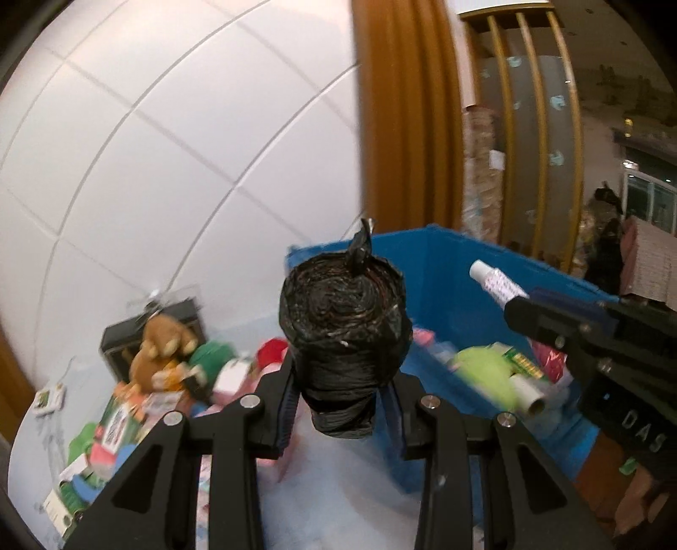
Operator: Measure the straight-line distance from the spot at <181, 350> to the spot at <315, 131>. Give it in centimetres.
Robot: 73.2 cm
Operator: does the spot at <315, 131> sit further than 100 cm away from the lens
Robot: No
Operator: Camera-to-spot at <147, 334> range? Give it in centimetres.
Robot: 39.7 cm
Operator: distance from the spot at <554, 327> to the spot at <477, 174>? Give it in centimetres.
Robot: 125.3 cm
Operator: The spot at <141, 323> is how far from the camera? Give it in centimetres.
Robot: 47.0 cm
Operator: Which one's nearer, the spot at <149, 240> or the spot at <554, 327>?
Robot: The spot at <554, 327>
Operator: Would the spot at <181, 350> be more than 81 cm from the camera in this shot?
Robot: No
